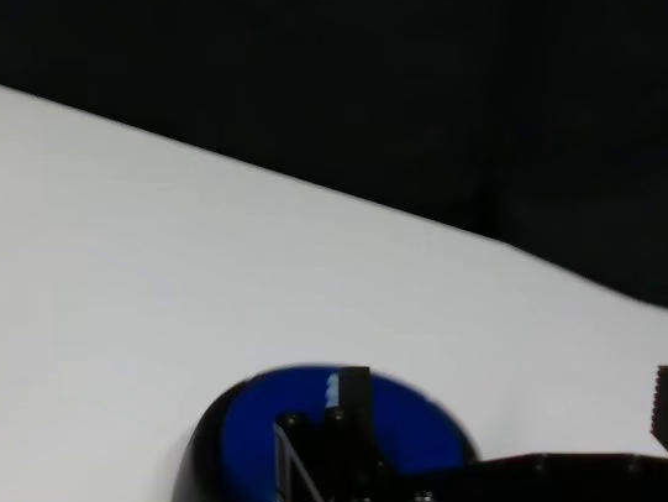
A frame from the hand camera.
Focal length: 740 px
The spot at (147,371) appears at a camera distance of 0.27 m.
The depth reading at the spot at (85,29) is 0.48 m.
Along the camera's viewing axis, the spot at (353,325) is 0.31 m out.
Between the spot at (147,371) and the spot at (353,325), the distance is 0.09 m.
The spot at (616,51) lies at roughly 0.35 m from the camera.
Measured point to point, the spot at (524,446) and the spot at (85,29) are 0.37 m apart.
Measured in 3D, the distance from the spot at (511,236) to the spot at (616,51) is 0.11 m.
